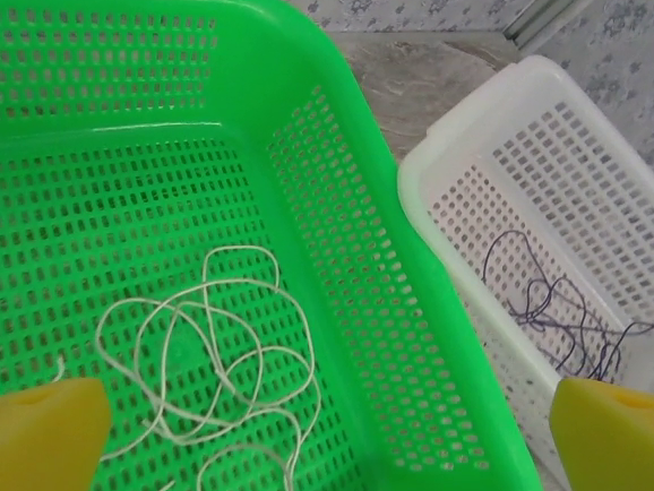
What's the range from the camera to the spot at pixel (175, 215)?

288 mm.

how far away is the spot at pixel (9, 210) from the camera in this shot

246 mm.

Quick check: how far is the spot at pixel (217, 204) from the spot at pixel (211, 321)?

83 mm.

Estimate depth: the spot at pixel (465, 354).

239 mm.

Quick one: the spot at pixel (611, 284) or the spot at pixel (376, 261), which is farther out from the camera?

The spot at pixel (611, 284).

how far away is the spot at pixel (211, 321) from the camera in this shot

271 mm.

From where this photo was taken, how far away is the spot at pixel (217, 204)?

307 mm.

What is the direct line distance between the spot at pixel (9, 210) and the spot at pixel (376, 261)?

212 mm.

